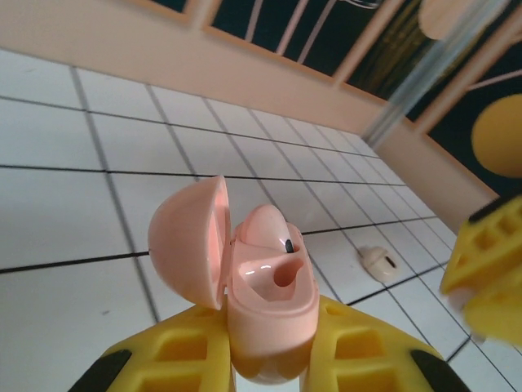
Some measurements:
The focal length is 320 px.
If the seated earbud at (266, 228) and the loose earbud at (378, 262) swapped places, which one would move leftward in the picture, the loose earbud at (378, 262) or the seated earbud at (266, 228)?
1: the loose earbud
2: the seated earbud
1
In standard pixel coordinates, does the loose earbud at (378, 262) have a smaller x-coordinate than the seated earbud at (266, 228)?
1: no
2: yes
1
